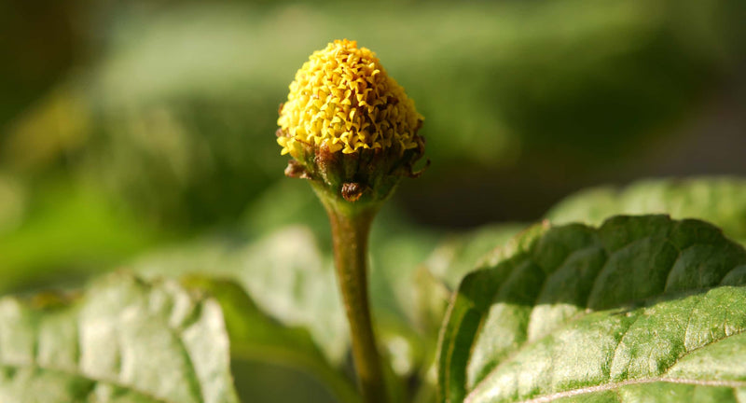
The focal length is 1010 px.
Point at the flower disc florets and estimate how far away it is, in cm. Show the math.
Location: (350, 123)
Endpoints: (314, 52), (383, 198)
Size in pixels = √((383 - 314)² + (198 - 52)²) = 161 px
True size ≈ 1.4 cm
Distance = focal length × true size / size in pixels = 1010 × 1.4 / 161 = 8.8 cm
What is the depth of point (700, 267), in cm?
8.7
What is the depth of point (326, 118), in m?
0.087
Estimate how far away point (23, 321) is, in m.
0.101
